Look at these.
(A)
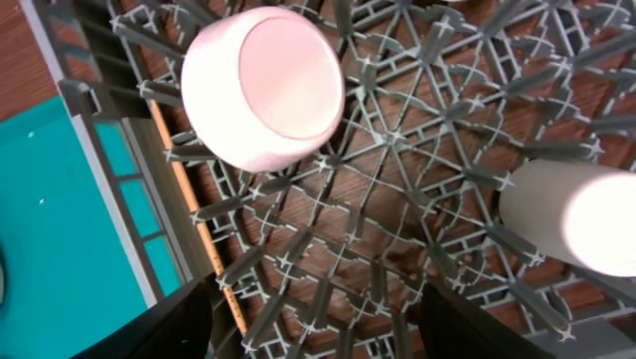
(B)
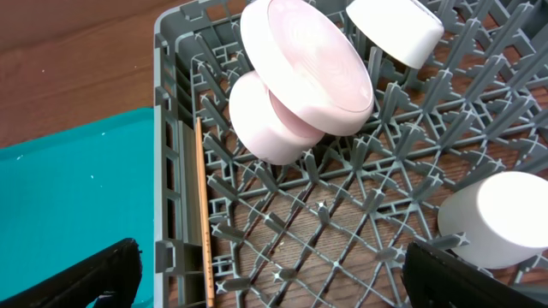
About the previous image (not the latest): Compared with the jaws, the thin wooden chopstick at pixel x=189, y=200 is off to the left.
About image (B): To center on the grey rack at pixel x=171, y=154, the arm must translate left.
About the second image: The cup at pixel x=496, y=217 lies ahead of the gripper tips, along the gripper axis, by 10 centimeters.
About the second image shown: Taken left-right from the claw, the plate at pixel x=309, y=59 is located 4 centimeters right.
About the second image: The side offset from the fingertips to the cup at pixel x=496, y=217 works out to 17 centimeters right.
